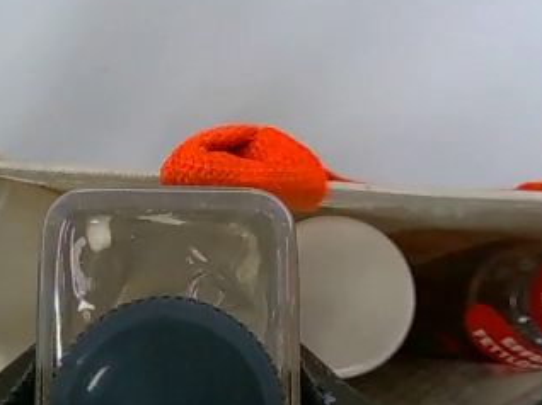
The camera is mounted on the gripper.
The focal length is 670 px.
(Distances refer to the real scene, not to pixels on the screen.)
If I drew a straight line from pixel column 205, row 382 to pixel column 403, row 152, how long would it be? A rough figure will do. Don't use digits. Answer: Thirty-four centimetres.
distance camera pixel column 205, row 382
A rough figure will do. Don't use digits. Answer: Ten centimetres.
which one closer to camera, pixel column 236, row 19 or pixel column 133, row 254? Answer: Pixel column 133, row 254.
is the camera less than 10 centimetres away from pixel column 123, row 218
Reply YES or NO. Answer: NO.
